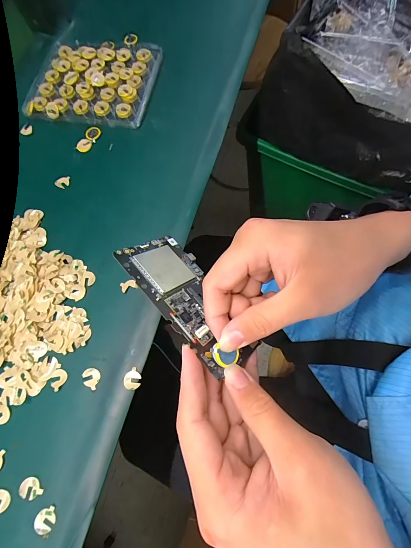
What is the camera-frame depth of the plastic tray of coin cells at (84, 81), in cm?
38.8
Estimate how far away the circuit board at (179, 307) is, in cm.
21.7
